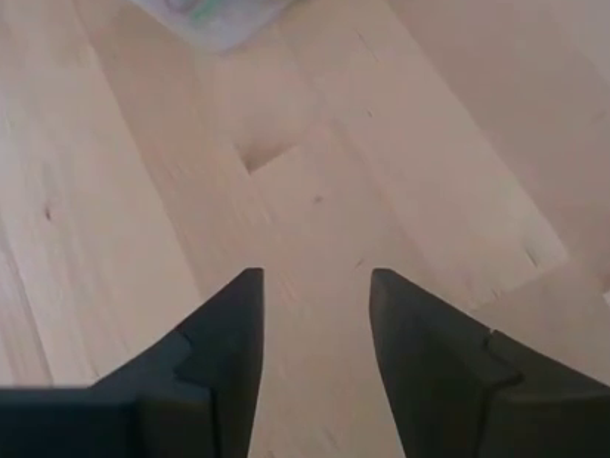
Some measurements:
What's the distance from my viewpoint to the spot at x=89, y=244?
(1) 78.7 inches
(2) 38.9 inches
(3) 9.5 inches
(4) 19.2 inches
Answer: (3) 9.5 inches
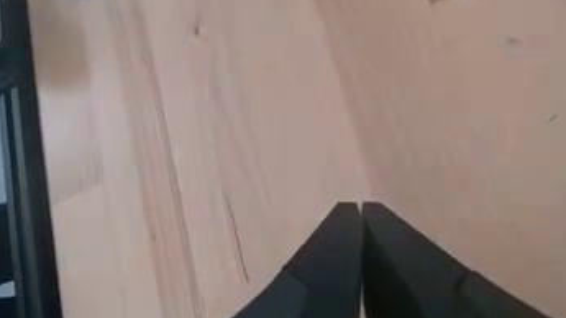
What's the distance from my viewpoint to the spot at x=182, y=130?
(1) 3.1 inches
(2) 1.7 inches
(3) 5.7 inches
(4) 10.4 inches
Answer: (4) 10.4 inches
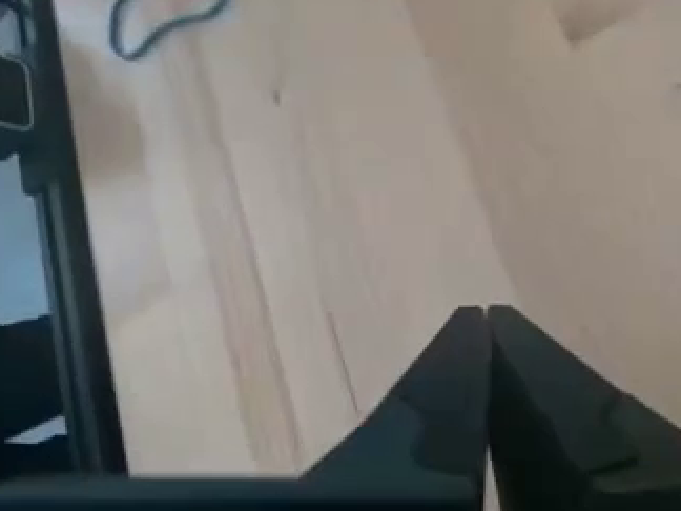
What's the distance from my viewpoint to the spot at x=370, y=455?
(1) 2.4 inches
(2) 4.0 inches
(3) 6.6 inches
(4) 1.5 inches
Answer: (1) 2.4 inches
